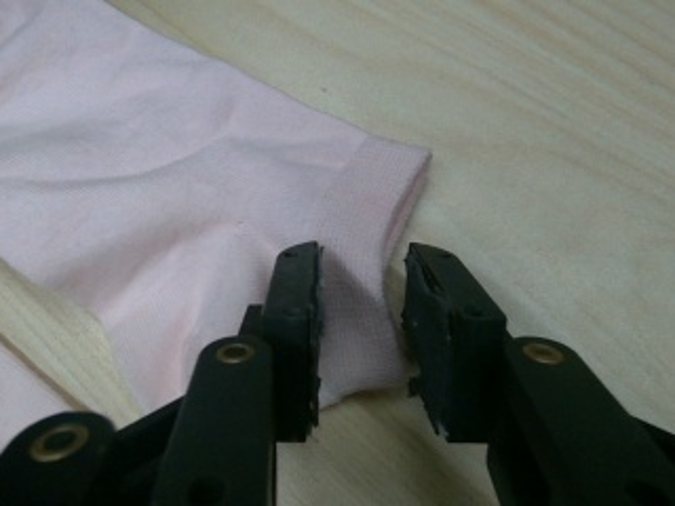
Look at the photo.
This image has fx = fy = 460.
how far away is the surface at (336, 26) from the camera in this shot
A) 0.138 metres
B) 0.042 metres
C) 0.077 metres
A) 0.138 metres
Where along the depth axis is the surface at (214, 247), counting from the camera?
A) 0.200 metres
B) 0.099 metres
B) 0.099 metres
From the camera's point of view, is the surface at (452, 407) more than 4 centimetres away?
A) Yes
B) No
A) Yes
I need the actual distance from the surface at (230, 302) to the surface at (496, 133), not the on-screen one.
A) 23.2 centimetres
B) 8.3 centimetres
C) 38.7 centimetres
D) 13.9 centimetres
B) 8.3 centimetres
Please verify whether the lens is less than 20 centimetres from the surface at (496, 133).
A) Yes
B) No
A) Yes
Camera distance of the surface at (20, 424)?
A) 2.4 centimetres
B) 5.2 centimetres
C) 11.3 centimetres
C) 11.3 centimetres
